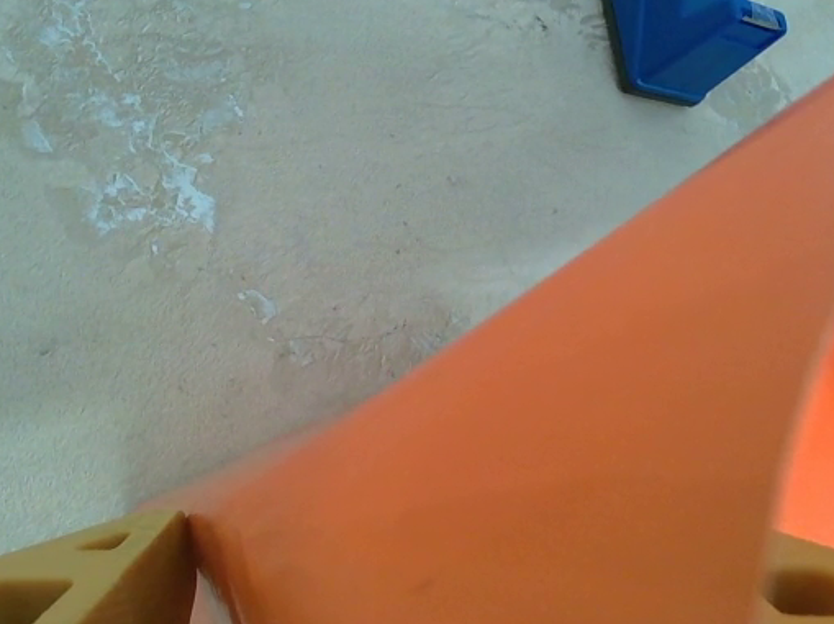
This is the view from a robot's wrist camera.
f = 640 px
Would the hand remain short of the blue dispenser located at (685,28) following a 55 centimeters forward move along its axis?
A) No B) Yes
A) No
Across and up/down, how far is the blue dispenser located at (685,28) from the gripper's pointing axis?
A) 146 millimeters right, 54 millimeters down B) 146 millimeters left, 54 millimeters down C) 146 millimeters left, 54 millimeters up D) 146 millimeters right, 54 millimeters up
D) 146 millimeters right, 54 millimeters up
